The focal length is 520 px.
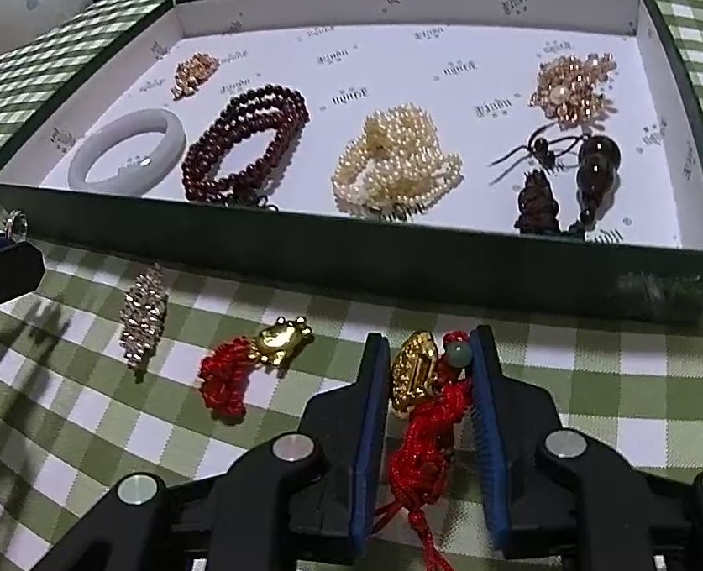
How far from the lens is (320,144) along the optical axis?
22.3 cm

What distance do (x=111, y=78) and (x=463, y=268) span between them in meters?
0.276

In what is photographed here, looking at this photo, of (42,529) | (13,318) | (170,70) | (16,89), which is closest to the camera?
(42,529)

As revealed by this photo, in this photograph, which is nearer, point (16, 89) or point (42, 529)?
point (42, 529)

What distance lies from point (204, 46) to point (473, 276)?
0.283 metres

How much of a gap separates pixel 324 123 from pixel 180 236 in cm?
9.5

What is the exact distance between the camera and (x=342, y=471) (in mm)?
77

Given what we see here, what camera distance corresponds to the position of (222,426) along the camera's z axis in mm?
149

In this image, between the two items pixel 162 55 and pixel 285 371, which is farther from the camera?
pixel 162 55

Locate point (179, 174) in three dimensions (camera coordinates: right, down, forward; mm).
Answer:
(-83, -50, 231)

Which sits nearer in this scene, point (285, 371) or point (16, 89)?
point (285, 371)

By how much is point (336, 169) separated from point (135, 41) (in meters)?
0.216

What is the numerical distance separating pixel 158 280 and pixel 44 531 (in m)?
0.102

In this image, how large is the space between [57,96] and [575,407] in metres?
0.308

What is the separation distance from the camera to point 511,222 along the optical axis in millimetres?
174

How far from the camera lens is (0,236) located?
0.170m

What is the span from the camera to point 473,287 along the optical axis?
149 mm

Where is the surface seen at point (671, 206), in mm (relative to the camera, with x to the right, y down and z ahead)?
(118, -27, 162)

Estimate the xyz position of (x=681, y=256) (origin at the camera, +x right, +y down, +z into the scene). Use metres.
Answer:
(0.083, -0.005, 0.112)

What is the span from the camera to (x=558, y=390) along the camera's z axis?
134mm

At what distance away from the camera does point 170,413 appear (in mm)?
155

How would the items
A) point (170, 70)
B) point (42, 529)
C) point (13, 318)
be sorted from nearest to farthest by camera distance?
point (42, 529) → point (13, 318) → point (170, 70)

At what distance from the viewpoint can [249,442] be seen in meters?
0.144
